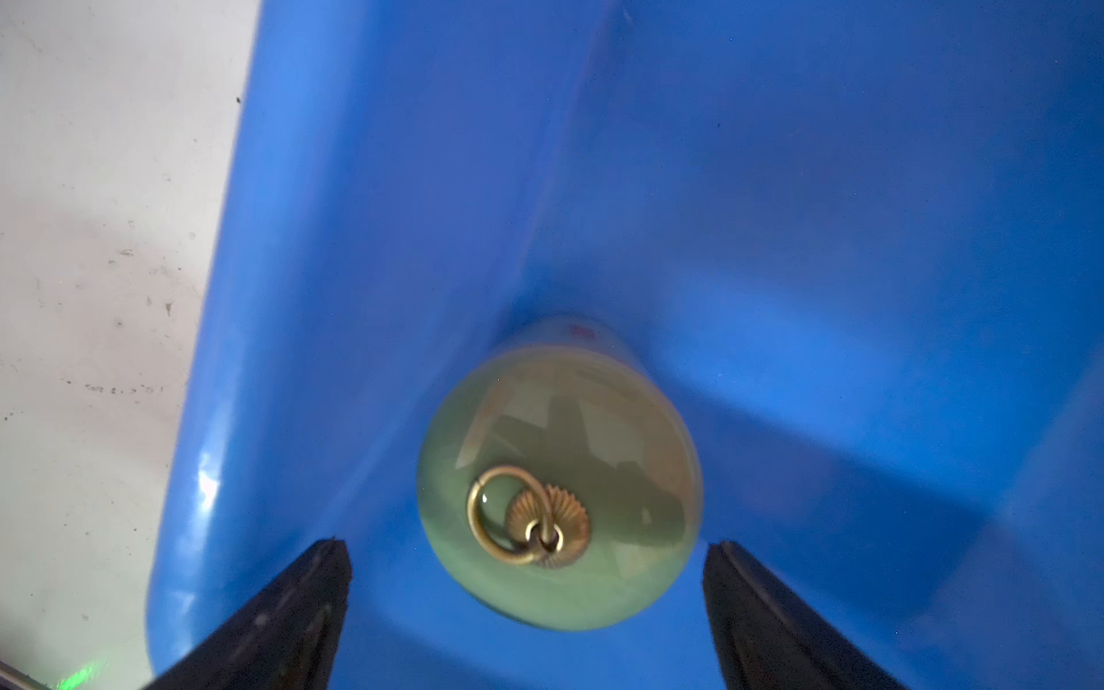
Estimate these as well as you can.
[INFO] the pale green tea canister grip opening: 8cm
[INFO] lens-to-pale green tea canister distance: 10cm
